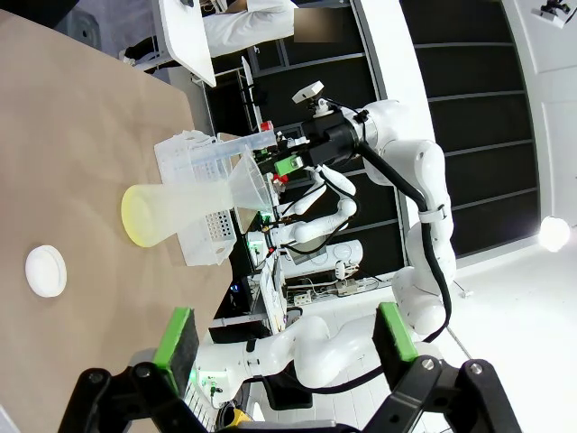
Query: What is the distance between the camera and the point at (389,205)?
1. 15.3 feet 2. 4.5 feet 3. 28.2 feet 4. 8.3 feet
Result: 1
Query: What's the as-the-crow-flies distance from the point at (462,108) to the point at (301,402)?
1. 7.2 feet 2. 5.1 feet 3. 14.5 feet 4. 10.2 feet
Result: 3
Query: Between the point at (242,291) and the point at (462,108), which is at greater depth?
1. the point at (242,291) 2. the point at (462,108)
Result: 2
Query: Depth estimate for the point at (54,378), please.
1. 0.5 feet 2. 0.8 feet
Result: 2
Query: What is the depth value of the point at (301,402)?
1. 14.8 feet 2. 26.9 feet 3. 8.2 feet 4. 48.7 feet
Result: 3
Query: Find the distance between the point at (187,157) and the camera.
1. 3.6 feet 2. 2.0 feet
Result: 2
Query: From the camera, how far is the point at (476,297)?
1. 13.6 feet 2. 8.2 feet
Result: 1
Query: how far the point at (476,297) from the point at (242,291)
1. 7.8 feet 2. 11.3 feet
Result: 2
